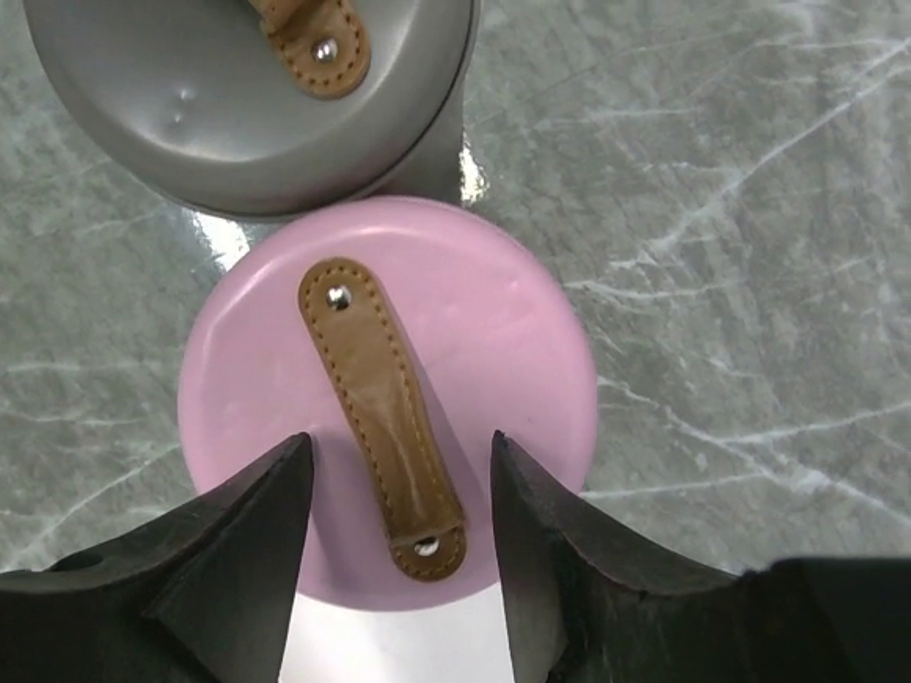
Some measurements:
Any idea how wide the brown strap at (343, 306) is? -> 0.7 inches.
Whats the length of the brown strap at (343, 306) -> 3.2 inches.
Estimate the distance that separates the grey tin at (176, 85) and the pink lid at (493, 330). -> 3.6 inches.
Say the depth of the pink lid at (493, 330). -> 5.7 inches.
